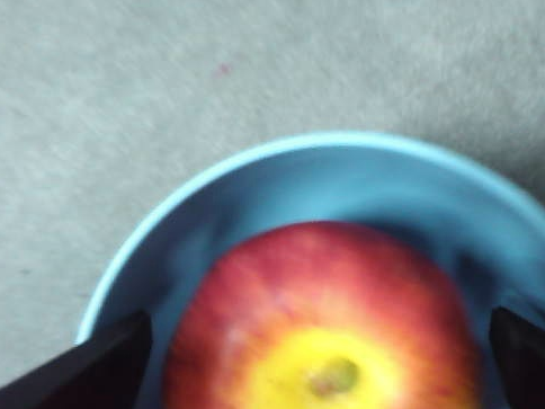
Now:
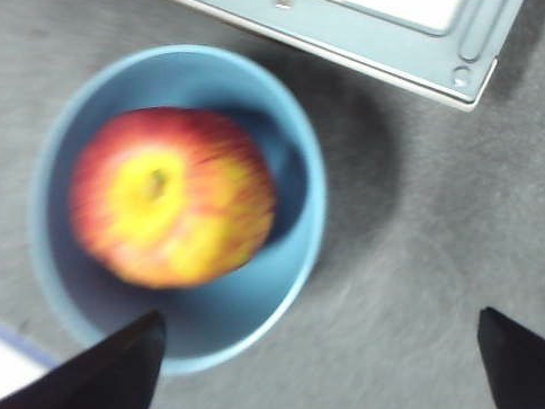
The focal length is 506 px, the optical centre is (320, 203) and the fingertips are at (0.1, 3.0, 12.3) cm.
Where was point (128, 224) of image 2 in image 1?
out of view
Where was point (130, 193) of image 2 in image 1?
[292, 377]
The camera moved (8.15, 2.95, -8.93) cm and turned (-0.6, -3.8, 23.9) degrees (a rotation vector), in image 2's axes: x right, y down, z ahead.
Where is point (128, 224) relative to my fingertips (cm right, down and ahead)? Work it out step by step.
In image 1: out of view, so can't triangulate
Depth ≈ 18.2 cm
Right of the camera = (x - centre x) · depth / focal length = (128 - 320) · 18.2 / 506 = -6.9 cm
Down from the camera = (y - centre y) · depth / focal length = (224 - 203) · 18.2 / 506 = 0.8 cm
From the fingertips = (right, down, depth) - fingertips = (-6.9, 0.8, 18.2) - (0.1, 3.0, 12.3) = (-7.0, -2.2, 5.9) cm
Between the fingers? no
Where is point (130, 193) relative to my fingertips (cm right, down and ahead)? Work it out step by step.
In image 1: (292, 377)
Lens distortion: small
Without the rotation = (292, 377) rotated by (0.6, 3.8, -23.9) degrees = (396, 361)
Parallax in x = 396 - 130 = 266 px
Pixels from centre = 396 - 320 = 76 px
Depth = (focal length · move right - pixels from centre · move ahead) / parallax = (506 · 8.15 - 76 · (-8.93)) / 266 = (4123.9 - (-678.68)) / 266 = 4802.58 / 266 = 18.1 cm
Right of the camera = (x - centre x) · depth / focal length = (130 - 320) · 18.1 / 506 = -6.8 cm
Down from the camera = (y - centre y) · depth / focal length = (193 - 203) · 18.1 / 506 = -0.4 cm
From the fingertips = (right, down, depth) - fingertips = (-6.8, -0.4, 18.1) - (0.1, 3.0, 12.3) = (-6.9, -3.4, 5.8) cm
Between the fingers? no
